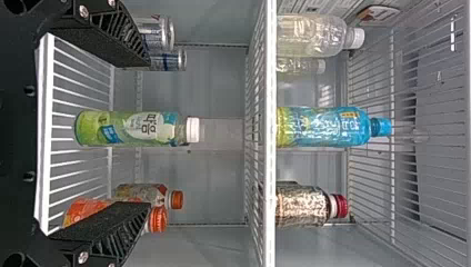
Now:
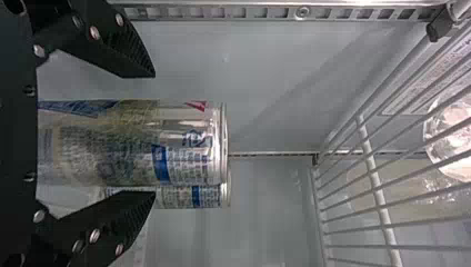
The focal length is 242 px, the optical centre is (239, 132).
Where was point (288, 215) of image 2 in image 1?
[228, 85]
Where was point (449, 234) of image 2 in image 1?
[323, 100]
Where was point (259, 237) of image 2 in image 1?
[209, 97]
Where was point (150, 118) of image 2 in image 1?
[137, 22]
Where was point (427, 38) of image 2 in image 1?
out of view
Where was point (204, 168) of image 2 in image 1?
[159, 42]
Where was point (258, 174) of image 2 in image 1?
[211, 58]
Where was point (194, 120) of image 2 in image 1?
[154, 23]
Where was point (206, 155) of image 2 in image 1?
[159, 37]
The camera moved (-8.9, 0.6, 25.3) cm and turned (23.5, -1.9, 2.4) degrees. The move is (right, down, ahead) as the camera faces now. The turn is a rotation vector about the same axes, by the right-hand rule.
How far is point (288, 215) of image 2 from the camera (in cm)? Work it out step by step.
Match in image 1: (228, 85)
Lens distortion: small
Without the rotation = (228, 85) rotated by (-23.5, 1.9, -2.4) degrees = (236, 186)
Shift in x = 236 − 288 = -52 px
Pixels from centre = 236 − 239 = -3 px
Depth = (focal length × move right − pixels from centre × move ahead) ÷ shift = (242 × (-8.9) − (-3) × 25.3) ÷ (-52) = (-2153.8 − (-75.9)) ÷ (-52) = -2077.9 ÷ (-52) = 40.0 cm
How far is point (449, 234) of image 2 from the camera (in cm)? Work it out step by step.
Match in image 1: (323, 100)
Lens distortion: small
Without the rotation = (323, 100) rotated by (-23.5, 1.9, -2.4) degrees = (335, 198)
Shift in x = 335 − 449 = -114 px
Pixels from centre = 335 − 239 = 96 px
Depth = (focal length × move right − pixels from centre × move ahead) ÷ shift = (242 × (-8.9) − 96 × 25.3) ÷ (-114) = (-2153.8 − 2428.8) ÷ (-114) = -4582.6 ÷ (-114) = 40.2 cm
